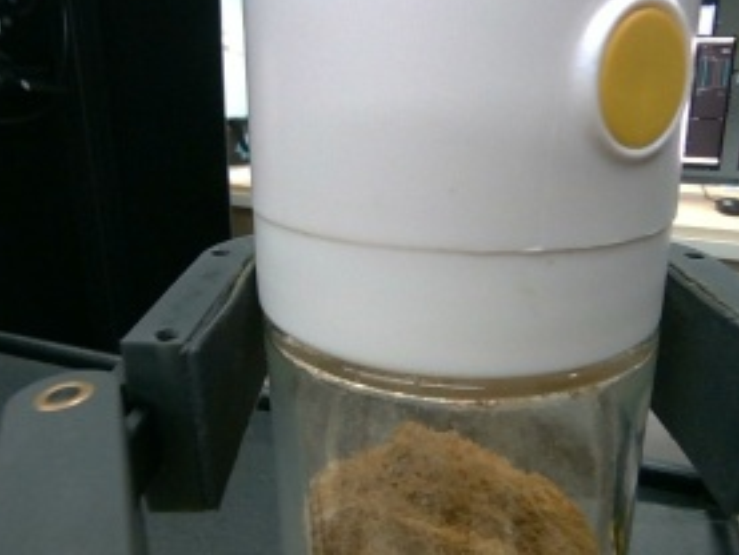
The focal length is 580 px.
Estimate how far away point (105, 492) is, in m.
0.053
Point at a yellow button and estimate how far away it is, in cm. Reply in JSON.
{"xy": [644, 68], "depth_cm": 5.7}
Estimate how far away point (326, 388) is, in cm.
6.9
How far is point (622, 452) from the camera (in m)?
0.074
